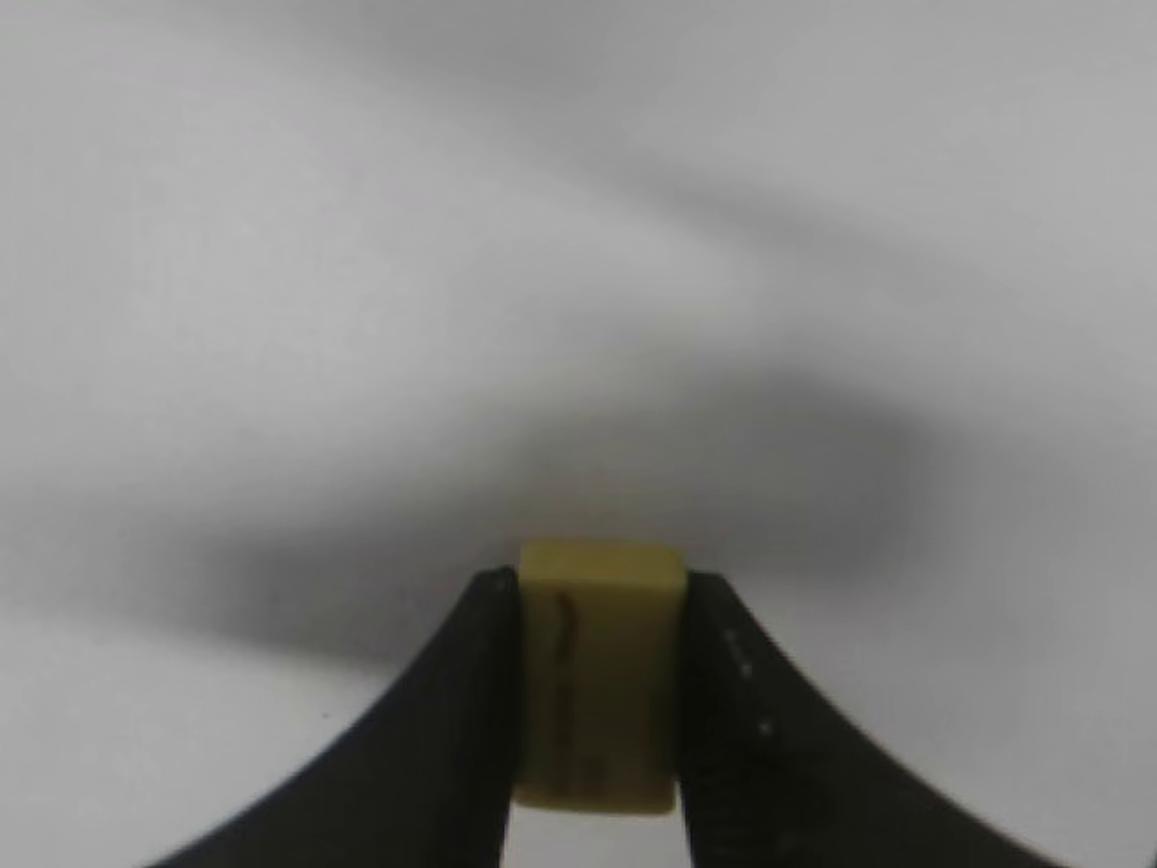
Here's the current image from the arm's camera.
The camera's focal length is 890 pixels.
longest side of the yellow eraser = 3.3 cm
